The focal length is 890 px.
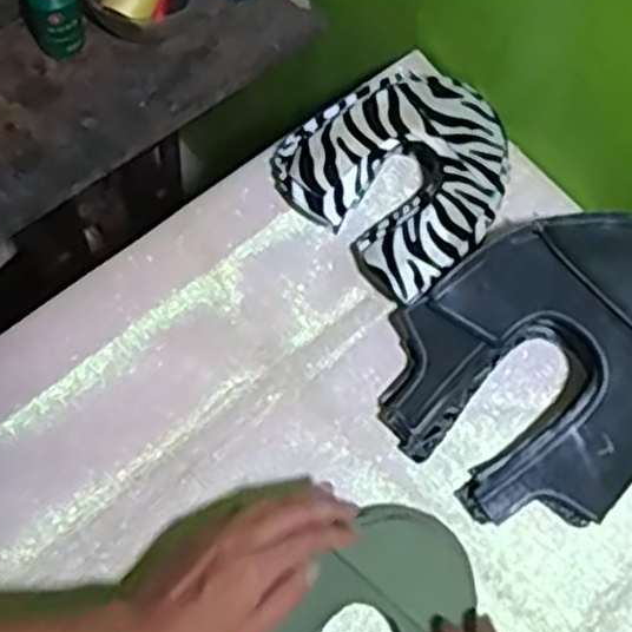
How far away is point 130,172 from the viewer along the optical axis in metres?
1.342

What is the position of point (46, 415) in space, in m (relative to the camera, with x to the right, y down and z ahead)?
(-0.196, 0.068, 0.672)

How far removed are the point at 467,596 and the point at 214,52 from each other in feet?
1.620

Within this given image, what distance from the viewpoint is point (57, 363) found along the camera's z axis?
68.6 cm

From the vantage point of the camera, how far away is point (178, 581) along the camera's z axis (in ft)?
1.835

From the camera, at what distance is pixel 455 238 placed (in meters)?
0.699

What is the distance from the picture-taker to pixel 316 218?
0.731m

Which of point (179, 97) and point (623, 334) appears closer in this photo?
point (623, 334)

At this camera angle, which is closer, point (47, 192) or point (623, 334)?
point (623, 334)

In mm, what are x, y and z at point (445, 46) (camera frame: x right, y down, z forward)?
(116, -242, 771)

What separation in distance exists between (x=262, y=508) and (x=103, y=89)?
0.400 m

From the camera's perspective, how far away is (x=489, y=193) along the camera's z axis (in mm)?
701

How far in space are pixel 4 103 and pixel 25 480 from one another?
32.2 cm

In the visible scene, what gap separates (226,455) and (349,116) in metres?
0.277

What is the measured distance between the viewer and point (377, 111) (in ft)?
2.292

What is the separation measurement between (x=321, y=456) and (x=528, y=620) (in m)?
0.179

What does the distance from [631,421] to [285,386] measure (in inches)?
9.94

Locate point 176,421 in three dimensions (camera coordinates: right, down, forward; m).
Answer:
(-0.104, 0.074, 0.688)

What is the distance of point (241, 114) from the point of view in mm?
1289

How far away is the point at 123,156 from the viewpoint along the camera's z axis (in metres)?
0.766
